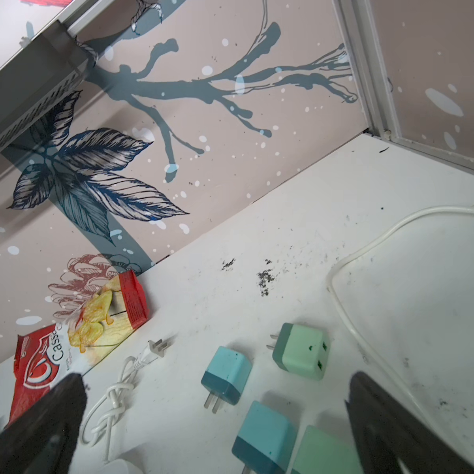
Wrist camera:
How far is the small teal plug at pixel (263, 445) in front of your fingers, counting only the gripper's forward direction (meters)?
0.060 meters

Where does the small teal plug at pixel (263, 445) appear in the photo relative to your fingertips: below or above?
below

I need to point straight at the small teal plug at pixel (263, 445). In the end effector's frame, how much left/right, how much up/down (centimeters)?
right 4.1 centimeters; down 15.9 centimeters

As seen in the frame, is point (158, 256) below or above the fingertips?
above

